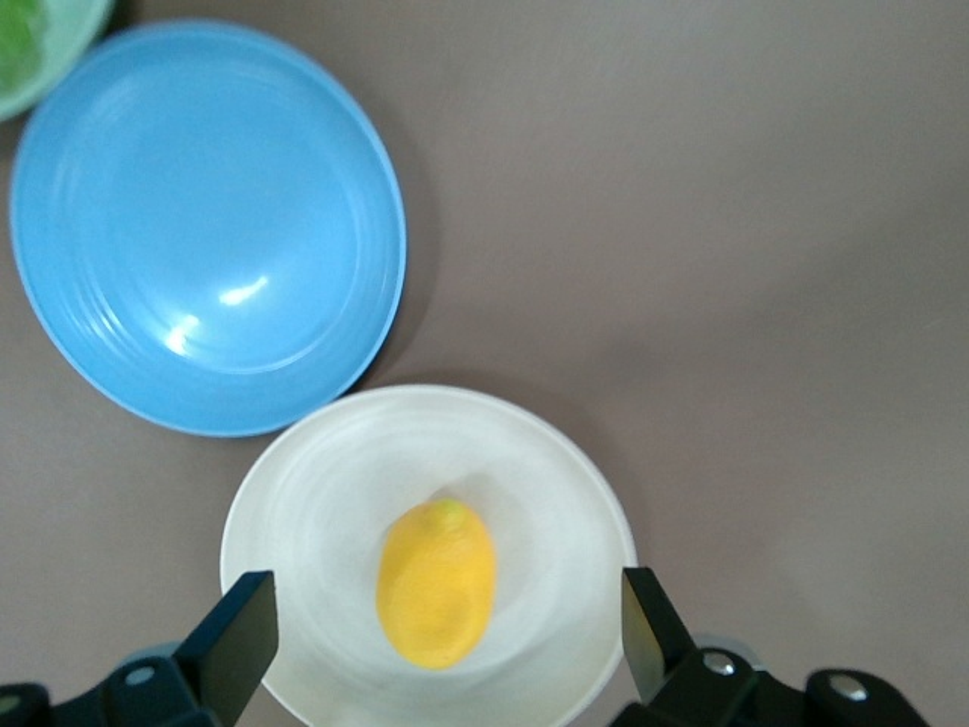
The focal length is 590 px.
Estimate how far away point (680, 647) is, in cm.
11.3
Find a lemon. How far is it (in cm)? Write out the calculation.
Position in the image: (436, 582)
Edge pixels: (436, 499), (436, 668)
Size in pixels = 668 - 499 = 169 px
Actual size: about 8.0 cm
Distance = focal length * actual size / size in pixels = 590 * 8.0 / 169 = 27.9 cm
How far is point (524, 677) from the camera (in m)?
0.321
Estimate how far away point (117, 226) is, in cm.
30.0
